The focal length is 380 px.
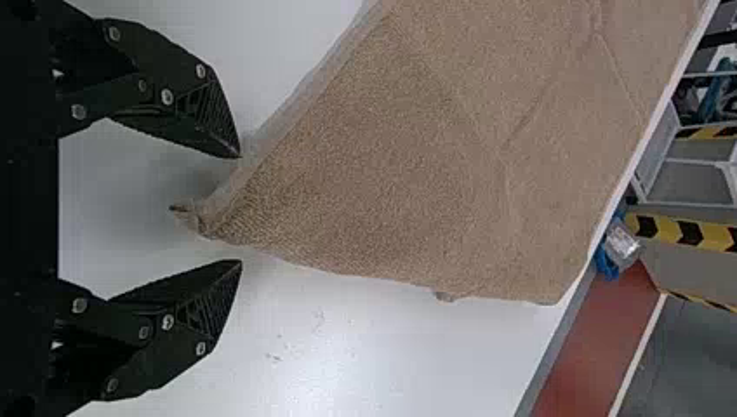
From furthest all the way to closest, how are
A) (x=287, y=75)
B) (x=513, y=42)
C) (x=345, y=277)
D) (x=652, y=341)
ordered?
(x=652, y=341)
(x=513, y=42)
(x=345, y=277)
(x=287, y=75)

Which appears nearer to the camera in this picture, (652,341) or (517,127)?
(517,127)

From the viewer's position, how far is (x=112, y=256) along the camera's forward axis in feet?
0.613

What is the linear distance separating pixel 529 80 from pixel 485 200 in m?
0.114

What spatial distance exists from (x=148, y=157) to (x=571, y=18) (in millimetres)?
355

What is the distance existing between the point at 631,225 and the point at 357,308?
2295 mm

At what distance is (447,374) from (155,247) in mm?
248

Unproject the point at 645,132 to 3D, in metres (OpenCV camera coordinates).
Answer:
(0.323, -0.088, 0.445)

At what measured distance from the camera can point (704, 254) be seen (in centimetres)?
189.5

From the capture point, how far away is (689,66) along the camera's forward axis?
2256 mm

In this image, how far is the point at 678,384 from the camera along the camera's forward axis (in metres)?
2.910

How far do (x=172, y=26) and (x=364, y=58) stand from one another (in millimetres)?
104

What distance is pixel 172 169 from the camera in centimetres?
20.1

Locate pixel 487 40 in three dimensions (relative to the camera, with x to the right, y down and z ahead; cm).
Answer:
(8.7, -12.7, 28.7)

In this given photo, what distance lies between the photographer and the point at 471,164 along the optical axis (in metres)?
0.282

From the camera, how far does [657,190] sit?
2.044 meters

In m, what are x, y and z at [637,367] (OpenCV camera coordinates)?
(1.732, 1.059, 2.463)

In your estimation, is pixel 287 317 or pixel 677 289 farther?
pixel 677 289

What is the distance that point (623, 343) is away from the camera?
7.582ft

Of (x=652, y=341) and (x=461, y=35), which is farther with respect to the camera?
(x=652, y=341)

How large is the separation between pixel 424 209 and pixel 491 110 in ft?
0.334

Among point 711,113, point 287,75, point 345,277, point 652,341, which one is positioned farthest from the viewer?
point 652,341

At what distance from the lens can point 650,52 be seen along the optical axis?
43.3cm
